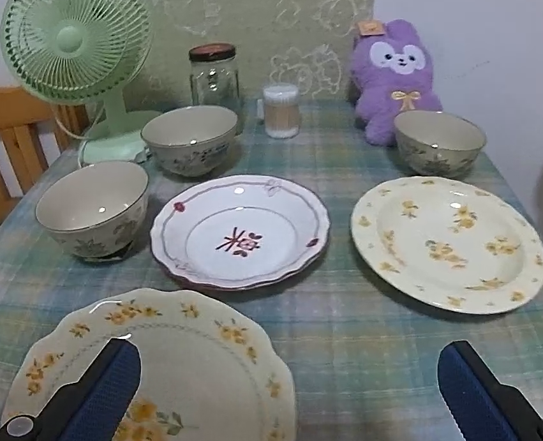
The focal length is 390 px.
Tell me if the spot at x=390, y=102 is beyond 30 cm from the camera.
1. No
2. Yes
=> 2
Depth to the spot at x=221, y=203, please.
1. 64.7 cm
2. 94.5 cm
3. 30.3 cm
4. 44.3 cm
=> 4
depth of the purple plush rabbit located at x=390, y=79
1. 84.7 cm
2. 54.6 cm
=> 2
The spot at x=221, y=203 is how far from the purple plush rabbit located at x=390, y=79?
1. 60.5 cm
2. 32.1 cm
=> 2
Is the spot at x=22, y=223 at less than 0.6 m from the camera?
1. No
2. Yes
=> 2
